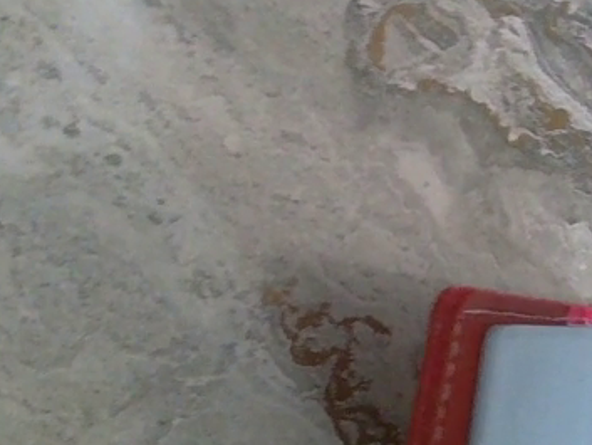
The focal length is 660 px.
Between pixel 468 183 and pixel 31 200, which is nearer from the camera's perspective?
pixel 31 200

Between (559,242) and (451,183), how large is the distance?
0.031 metres

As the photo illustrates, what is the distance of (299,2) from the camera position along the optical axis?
5.03 inches

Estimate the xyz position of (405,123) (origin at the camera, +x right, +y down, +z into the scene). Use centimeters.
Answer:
(2.2, -2.0, 13.4)

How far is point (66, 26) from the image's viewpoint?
11.7 centimetres

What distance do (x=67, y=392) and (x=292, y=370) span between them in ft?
0.133

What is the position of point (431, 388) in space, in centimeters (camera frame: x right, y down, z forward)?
(2.7, 3.3, 13.0)

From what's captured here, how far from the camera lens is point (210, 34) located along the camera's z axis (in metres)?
0.123

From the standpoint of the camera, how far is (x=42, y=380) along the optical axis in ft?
0.381

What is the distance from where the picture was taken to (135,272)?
0.120m

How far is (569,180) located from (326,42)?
0.064 metres

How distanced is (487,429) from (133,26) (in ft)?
0.327

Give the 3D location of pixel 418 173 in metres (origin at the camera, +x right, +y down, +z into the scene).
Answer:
(0.025, -0.010, 0.135)

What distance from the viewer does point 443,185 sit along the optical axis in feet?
0.449

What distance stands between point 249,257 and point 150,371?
0.027 m

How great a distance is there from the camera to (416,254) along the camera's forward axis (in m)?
0.135

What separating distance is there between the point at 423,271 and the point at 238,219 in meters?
0.040

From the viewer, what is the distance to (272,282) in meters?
0.127

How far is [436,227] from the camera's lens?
0.448 feet
